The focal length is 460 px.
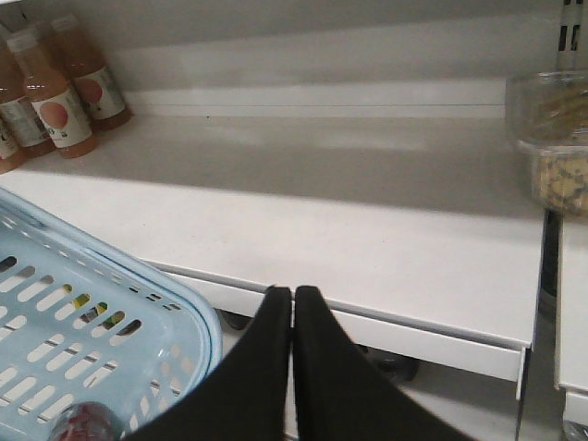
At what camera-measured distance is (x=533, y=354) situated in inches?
13.37

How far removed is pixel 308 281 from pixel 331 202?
0.126 metres

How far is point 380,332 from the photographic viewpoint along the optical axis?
0.373 m

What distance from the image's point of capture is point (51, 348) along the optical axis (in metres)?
0.376

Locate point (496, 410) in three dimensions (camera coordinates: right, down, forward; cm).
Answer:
(25.6, 24.0, 59.2)

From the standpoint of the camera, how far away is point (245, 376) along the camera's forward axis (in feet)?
0.250

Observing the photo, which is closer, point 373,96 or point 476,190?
point 476,190

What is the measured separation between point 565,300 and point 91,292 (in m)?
0.360

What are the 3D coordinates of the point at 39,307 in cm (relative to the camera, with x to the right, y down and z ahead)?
(-20.9, 7.1, 37.9)

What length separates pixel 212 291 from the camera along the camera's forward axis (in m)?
0.461

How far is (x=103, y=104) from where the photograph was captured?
2.665ft

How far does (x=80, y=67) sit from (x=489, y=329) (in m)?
0.743

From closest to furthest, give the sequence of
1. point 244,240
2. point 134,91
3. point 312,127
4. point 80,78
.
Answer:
point 244,240
point 312,127
point 80,78
point 134,91

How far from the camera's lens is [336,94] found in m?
0.668

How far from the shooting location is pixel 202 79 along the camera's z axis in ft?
2.515

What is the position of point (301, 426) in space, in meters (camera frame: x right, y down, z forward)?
(0.001, 0.038, 0.085)

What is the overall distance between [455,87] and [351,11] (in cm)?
16.5

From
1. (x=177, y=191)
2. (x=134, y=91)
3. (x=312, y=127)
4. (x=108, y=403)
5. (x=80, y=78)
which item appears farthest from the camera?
(x=134, y=91)

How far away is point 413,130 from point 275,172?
7.49 inches

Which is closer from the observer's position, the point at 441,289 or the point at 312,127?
the point at 441,289

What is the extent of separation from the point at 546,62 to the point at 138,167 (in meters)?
0.566

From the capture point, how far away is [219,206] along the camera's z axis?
55.8cm
